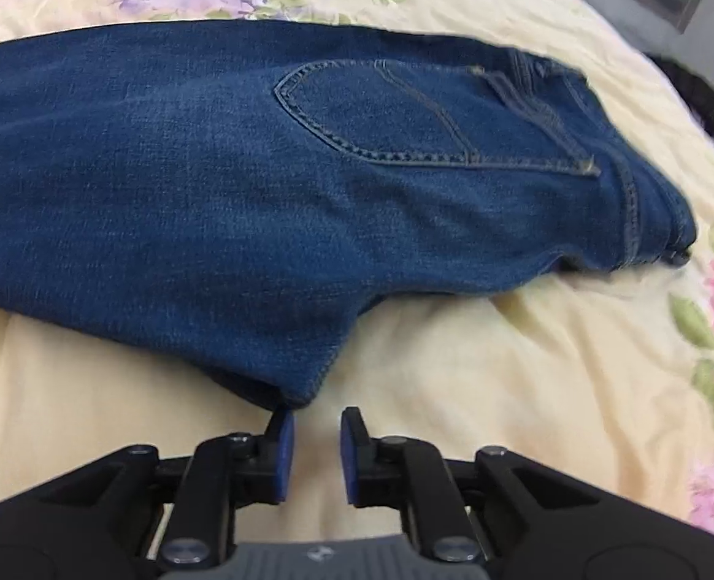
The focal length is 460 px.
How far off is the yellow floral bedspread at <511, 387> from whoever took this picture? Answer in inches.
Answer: 7.4
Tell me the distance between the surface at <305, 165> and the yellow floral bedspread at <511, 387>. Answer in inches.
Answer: 5.1
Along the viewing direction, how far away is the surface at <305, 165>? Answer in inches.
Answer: 7.5
